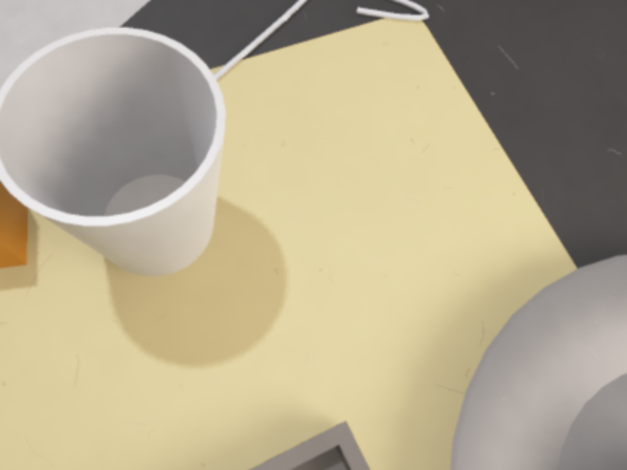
Query: Measure the straight-line distance from the spot at pixel (346, 302) to the cup at (115, 144). (in centimetres) Answer in a sentence.
Result: It comes to 13.6 centimetres.
Query: Would you say the cup at (115, 144) sits under 10 centimetres away from the camera? Reply YES or NO.
Result: NO
Query: Can you tell how far the plate at (598, 408) is from the camera in centimetres? Answer in a sentence.
Result: The camera is 25.0 centimetres from the plate at (598, 408).
Query: camera to the spot at pixel (439, 251) distance pls
(in centimetres) Answer in a sentence.
Result: It's roughly 27.8 centimetres from the lens.
Query: hey which is further back, the spot at pixel (121, 325) or the spot at pixel (28, 121)
Answer in a sentence.
Result: It would be the spot at pixel (121, 325).
Query: Check which of the spot at pixel (224, 393) and the spot at pixel (563, 264) is farther from the camera. Answer in a sentence.
Result: The spot at pixel (563, 264) is the more distant one.
Query: What is the depth value of the spot at pixel (354, 329) in centimetres? Answer in a sentence.
Result: The depth is 25.8 centimetres.
Query: I want to know how far the spot at pixel (346, 302) is from the camera. (in centimetres) Tell me briefly.
Result: About 26.3 centimetres.
